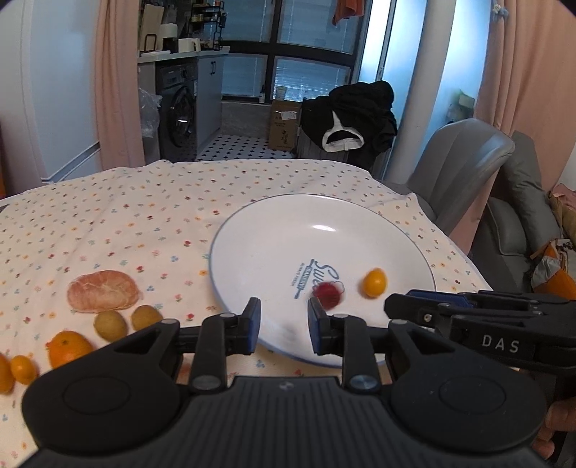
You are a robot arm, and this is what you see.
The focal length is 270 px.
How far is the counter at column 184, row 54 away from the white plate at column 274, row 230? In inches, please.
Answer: Around 64.8 in.
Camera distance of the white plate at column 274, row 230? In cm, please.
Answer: Around 28.1 cm.
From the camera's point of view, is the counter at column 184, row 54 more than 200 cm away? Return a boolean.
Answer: False
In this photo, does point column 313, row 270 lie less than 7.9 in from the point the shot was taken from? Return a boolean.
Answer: False
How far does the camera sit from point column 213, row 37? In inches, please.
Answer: Around 76.1 in.
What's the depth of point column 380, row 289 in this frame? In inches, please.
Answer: Around 9.4 in.
